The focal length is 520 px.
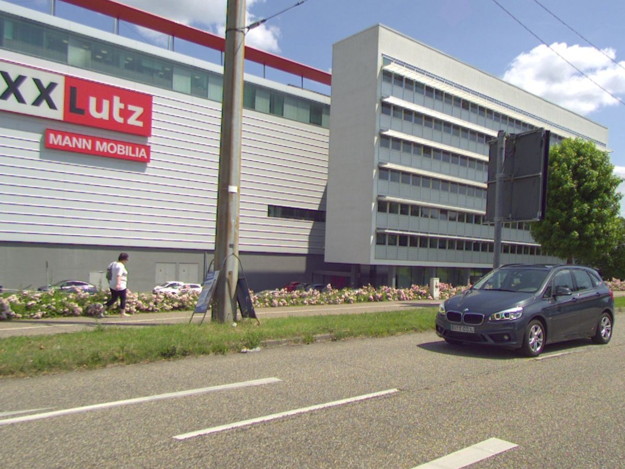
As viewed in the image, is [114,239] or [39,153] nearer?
[39,153]

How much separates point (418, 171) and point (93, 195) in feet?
115

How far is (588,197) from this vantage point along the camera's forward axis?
2943 centimetres

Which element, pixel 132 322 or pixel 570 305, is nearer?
pixel 570 305

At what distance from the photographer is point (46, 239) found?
165 ft

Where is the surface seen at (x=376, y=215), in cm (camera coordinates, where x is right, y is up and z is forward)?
(682, 190, 5532)

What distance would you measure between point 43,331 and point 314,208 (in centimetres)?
6262

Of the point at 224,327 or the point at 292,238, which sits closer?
the point at 224,327

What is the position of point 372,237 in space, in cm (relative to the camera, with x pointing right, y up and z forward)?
(643, -27, 5495)

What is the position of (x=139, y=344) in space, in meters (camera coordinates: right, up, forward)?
(-2.68, -1.64, 7.95)

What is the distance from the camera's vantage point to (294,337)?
9.63m

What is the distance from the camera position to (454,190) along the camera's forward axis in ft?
209

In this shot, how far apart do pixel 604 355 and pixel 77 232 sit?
52187mm

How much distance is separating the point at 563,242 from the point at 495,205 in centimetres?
1244

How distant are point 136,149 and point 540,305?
174ft

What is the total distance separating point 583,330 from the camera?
9700mm

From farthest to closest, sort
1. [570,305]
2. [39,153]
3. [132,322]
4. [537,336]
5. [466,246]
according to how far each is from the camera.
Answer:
[466,246] > [39,153] > [132,322] > [570,305] > [537,336]

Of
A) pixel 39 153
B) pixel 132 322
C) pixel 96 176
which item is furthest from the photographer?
pixel 96 176

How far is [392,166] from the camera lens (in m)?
56.6

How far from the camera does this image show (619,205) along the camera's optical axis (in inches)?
1093

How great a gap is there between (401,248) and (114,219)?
31088 mm

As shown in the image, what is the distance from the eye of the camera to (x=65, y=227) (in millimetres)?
51552

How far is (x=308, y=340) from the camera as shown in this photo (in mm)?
9722
